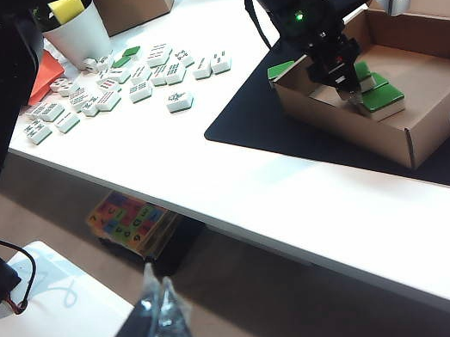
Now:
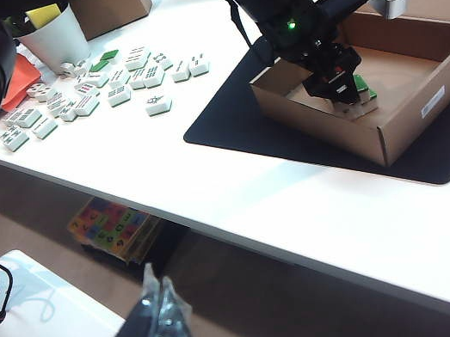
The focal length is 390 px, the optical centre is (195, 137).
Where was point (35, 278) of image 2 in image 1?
[55, 268]
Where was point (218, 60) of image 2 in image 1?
[239, 59]
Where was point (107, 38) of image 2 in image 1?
[129, 34]
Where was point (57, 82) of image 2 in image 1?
[79, 78]
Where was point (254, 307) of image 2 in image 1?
[269, 307]
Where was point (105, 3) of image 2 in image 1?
out of view
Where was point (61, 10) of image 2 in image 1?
[85, 6]
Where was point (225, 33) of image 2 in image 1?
[246, 31]
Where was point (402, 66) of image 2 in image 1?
[430, 67]
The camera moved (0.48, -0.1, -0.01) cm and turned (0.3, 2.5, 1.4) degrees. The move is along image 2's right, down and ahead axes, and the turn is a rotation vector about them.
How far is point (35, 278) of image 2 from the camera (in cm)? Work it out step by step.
In image 1: (55, 268)
Lens distortion: small
With the camera's turn undone = (55, 268) rotated by (-0.3, -2.5, -1.4) degrees = (39, 276)
Shift in x = 39 - 35 = 4 px, too small to triangulate
Depth: about 56.1 cm
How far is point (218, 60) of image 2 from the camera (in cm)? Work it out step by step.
In image 1: (239, 59)
Lens distortion: small
With the camera's turn undone = (239, 59) rotated by (-0.3, -2.5, -1.4) degrees = (220, 61)
Shift in x = 220 - 218 = 2 px, too small to triangulate
Depth: about 75.6 cm
